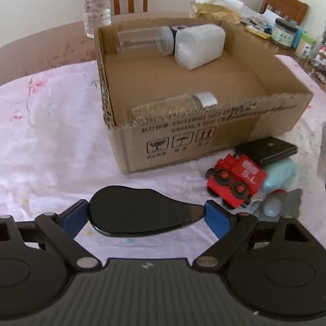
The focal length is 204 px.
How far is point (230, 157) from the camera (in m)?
0.198
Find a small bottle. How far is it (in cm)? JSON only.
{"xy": [176, 104], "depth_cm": 19.8}
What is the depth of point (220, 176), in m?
0.184
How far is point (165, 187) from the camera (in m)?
0.207
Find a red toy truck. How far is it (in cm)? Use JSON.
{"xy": [236, 178], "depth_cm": 18.4}
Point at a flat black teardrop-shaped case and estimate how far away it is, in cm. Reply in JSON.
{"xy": [138, 212], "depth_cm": 13.2}
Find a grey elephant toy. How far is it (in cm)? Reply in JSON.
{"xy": [283, 203], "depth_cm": 14.0}
